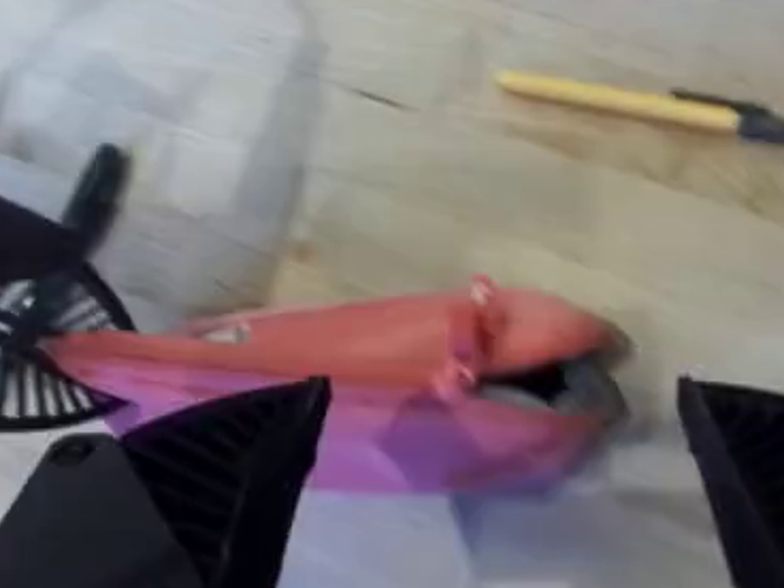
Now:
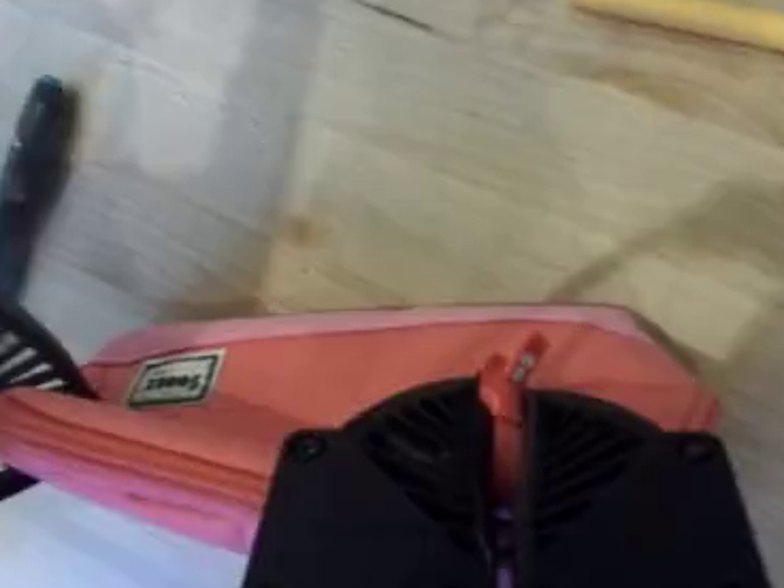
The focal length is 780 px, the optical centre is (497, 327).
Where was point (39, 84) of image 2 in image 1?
[99, 149]
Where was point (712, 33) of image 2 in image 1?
[595, 106]
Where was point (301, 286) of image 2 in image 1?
[299, 291]
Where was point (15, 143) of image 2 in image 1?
[76, 191]
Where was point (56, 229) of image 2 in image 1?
[99, 257]
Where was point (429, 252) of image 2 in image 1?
[399, 261]
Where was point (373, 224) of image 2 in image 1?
[357, 243]
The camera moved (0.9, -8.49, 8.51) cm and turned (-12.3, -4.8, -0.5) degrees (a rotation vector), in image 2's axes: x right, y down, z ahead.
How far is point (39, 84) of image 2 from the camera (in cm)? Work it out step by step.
In image 1: (99, 149)
Lens distortion: small
Corrected for the turn = (99, 149) rotated by (12.3, 4.8, 0.5) degrees = (154, -31)
Parallax in x = 154 - 39 = 115 px
Pixels from centre = 154 - 497 = -343 px
Depth = (focal length · move right - pixels from centre · move ahead) / parallax = (780 · 0.9 - (-343) · 8.51) / 115 = (702 - (-2918.93)) / 115 = 3620.93 / 115 = 31.5 cm
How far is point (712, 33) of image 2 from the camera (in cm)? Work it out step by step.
In image 1: (595, 106)
Lens distortion: small
Corrected for the turn = (595, 106) rotated by (12.3, 4.8, 0.5) degrees = (678, -94)
Parallax in y = -94 - 33 = -127 px
Pixels from centre = -94 - 327 = -421 px
Depth = (focal length · move down - pixels from centre · move ahead) / parallax = (780 · (-8.49) - (-421) · 8.51) / (-127) = (-6622.2 - (-3582.71)) / (-127) = -3039.49 / (-127) = 23.9 cm
